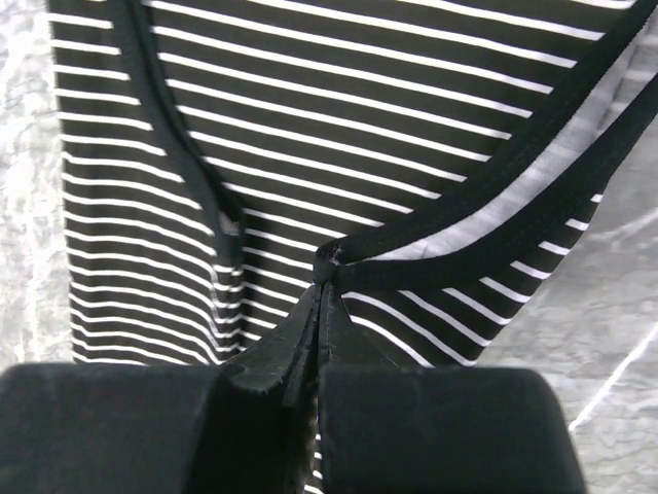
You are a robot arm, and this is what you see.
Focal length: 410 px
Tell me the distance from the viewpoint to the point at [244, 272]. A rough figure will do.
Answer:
approx. 19cm
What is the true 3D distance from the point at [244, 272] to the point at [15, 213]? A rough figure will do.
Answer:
approx. 14cm
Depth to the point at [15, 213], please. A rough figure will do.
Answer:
approx. 22cm
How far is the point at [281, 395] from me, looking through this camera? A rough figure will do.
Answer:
approx. 6cm
